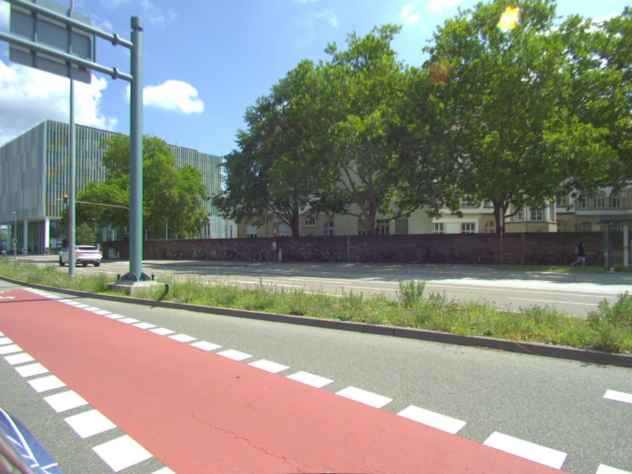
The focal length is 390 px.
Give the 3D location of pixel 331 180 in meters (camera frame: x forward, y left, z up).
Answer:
(29.58, -1.20, 4.15)

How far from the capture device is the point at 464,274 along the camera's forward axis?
1973cm

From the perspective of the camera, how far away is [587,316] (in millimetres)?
7336

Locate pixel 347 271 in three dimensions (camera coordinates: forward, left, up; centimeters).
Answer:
(2510, -200, -217)

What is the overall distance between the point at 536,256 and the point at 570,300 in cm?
1824

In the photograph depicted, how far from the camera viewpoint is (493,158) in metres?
26.3

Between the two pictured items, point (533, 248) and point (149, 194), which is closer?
point (533, 248)

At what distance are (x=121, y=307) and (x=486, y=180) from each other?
2075 cm

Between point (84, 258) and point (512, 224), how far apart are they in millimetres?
49725

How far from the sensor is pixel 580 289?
555 inches

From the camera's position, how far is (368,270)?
2413cm

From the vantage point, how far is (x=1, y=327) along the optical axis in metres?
7.30

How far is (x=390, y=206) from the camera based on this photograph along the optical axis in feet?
138

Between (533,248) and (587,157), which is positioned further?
(533,248)

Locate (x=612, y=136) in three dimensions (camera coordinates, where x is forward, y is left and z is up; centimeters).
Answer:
(2303, -1781, 588)

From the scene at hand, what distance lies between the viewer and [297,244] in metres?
35.5

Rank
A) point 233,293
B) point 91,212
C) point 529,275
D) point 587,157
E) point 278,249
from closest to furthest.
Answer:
point 233,293 → point 529,275 → point 587,157 → point 278,249 → point 91,212

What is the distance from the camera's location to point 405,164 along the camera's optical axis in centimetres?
2470

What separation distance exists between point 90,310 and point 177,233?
50.0m

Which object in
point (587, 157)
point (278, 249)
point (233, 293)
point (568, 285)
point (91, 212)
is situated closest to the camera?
point (233, 293)

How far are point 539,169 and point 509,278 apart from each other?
302 inches

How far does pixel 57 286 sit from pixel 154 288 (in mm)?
4683

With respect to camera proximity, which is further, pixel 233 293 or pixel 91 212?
pixel 91 212
